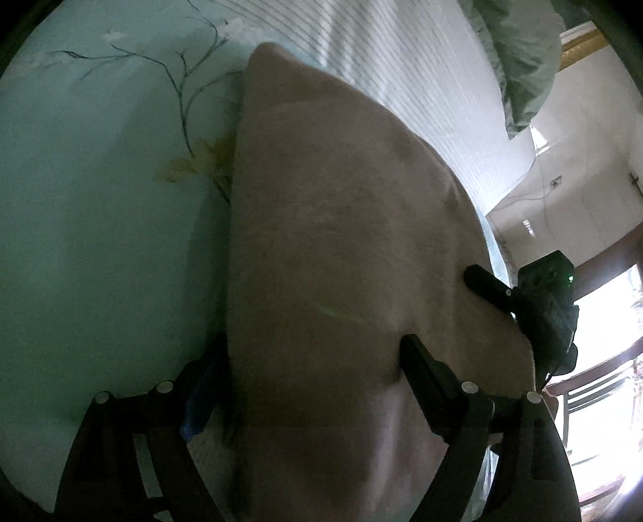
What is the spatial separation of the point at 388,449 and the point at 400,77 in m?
0.373

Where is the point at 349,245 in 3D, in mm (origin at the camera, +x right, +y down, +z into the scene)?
(15, -11, 115)

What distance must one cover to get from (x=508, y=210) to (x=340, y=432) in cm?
158.9

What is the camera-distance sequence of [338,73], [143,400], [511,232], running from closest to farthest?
[143,400], [338,73], [511,232]

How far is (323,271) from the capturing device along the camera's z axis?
10.5 centimetres

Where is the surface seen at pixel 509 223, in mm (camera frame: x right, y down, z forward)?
(1242, -298, 1226)

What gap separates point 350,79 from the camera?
0.239 metres

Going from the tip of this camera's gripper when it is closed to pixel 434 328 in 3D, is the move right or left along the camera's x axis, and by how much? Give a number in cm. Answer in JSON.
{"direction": "right", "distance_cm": 7.5}

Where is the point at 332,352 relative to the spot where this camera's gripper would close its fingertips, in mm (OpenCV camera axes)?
(7, -2, -36)

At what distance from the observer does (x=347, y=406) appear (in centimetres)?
8.7

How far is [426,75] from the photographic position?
0.770ft

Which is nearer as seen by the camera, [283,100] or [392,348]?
[392,348]

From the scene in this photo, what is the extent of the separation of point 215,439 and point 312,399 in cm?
4.4

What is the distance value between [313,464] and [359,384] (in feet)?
0.127

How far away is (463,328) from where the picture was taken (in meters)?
0.159

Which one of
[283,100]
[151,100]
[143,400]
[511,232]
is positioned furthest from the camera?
[511,232]

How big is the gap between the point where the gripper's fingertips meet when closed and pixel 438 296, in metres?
0.089

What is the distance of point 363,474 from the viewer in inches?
2.99

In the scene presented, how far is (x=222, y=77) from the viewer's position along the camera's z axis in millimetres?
119

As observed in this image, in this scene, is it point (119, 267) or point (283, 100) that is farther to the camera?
point (283, 100)

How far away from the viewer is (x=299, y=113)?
0.130 metres

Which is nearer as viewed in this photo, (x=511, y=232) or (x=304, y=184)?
(x=304, y=184)

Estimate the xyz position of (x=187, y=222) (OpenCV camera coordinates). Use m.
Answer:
(-0.056, -0.020, 0.096)

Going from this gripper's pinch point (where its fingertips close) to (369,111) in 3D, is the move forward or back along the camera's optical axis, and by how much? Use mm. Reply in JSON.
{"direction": "forward", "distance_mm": 31}

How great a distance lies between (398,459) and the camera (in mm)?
95

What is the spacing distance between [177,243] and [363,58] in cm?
29.3

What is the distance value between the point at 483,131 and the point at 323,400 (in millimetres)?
504
